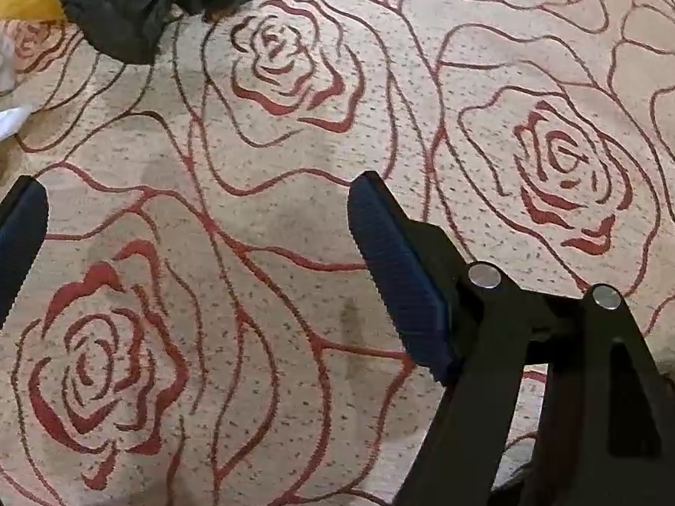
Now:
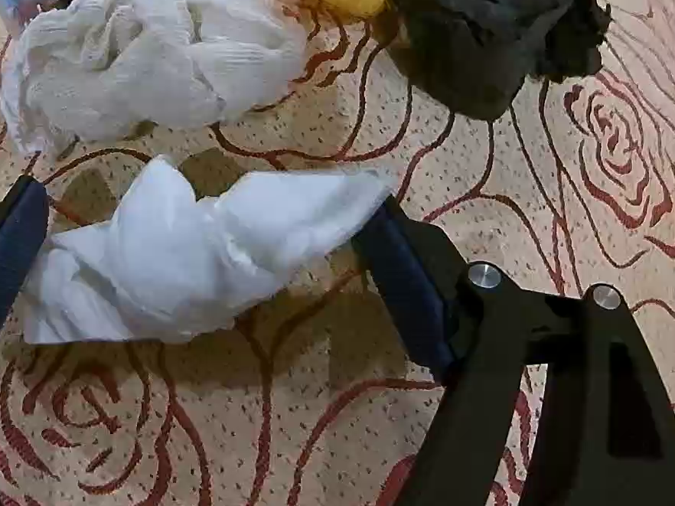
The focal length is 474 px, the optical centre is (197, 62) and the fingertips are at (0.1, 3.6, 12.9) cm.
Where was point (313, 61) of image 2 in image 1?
[40, 57]
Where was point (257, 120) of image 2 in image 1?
[1, 100]
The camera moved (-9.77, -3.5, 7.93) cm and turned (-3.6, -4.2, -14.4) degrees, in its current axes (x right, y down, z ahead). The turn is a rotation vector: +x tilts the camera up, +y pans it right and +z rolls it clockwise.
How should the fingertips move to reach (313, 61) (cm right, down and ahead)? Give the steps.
Same point in image 1: (40, 57)
Lens distortion: small
Corrected for the turn = (40, 57) rotated by (3.6, 4.2, 14.4) degrees = (86, -6)
Shift in x = 86 − 313 = -227 px
Pixels from centre = 86 − 197 = -111 px
Depth = (focal length × move right − pixels from centre × move ahead) ÷ shift = (474 × (-9.77) − (-111) × 7.93) ÷ (-227) = (-4630.98 − (-880.23)) ÷ (-227) = -3750.75 ÷ (-227) = 16.5 cm
Right of the camera = (x − centre x) × depth ÷ focal length = (313 − 197) × 16.5 ÷ 474 = 4.0 cm
Down from the camera = (y − centre y) × depth ÷ focal length = (61 − 62) × 16.5 ÷ 474 = 0.0 cm
Offset = (right, down, depth) − fingertips = (4.0, 0.0, 16.5) − (0.1, 3.6, 12.9) = (3.9, -3.6, 3.6) cm
Between the fingers? no
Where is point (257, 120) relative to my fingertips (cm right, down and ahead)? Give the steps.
Same point in image 1: (1, 100)
Lens distortion: too large to triangulate
Depth ≈ 14.3 cm
Right of the camera = (x − centre x) × depth ÷ focal length = (257 − 197) × 14.3 ÷ 474 = 1.8 cm
Down from the camera = (y − centre y) × depth ÷ focal length = (120 − 62) × 14.3 ÷ 474 = 1.7 cm
Offset = (right, down, depth) − fingertips = (1.8, 1.7, 14.3) − (0.1, 3.6, 12.9) = (1.7, -1.9, 1.4) cm
Between the fingers? no
